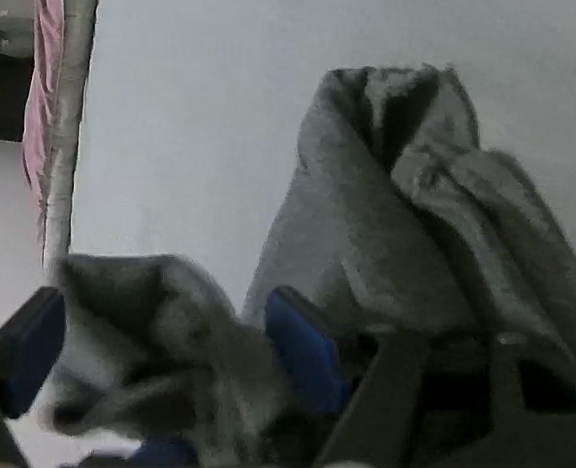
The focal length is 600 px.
[request] For this image, is the point at 342,21 less than 0.08 m away from the camera?
[A] Yes
[B] No
[reply] B
[request] For this image, is the point at 373,435 less than 0.041 m away from the camera?
[A] Yes
[B] No
[reply] B
[request] For this image, is the point at 137,276 less than 0.058 m away from the camera?
[A] Yes
[B] No
[reply] B
[request] For this image, is the point at 516,148 less than 0.09 m away from the camera?
[A] Yes
[B] No
[reply] B
[request] For this image, is the point at 60,53 less than 0.53 m away from the camera?
[A] Yes
[B] No
[reply] B
[request] For this image, is the point at 533,355 less than 0.05 m away from the camera?
[A] No
[B] Yes
[reply] A
[request] Give the depth of the point at 443,360 relative to the camera.
[A] 0.270 m
[B] 0.156 m
[C] 0.091 m
[reply] C
